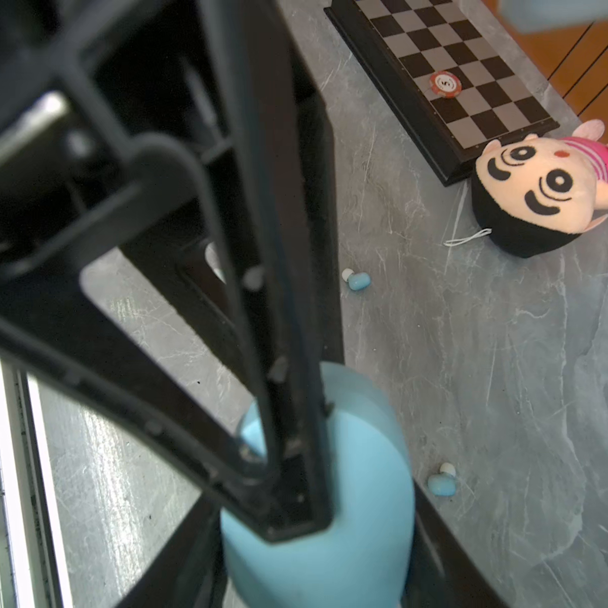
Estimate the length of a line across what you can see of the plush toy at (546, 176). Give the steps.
Real size ≈ 10.6 cm
Edges: (532, 134), (569, 241)
Apparent size = √((569 − 532)² + (241 − 134)²) = 113 px
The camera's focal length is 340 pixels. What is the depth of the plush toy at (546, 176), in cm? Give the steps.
Distance = focal length × real size / apparent size = 340 × 10.6 / 113 = 31.9 cm
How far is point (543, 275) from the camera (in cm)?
37.7
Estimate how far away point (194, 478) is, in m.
0.06
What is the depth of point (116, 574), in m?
0.24
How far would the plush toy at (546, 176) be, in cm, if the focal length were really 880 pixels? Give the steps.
Distance = focal length × real size / apparent size = 880 × 10.6 / 113 = 82.5 cm
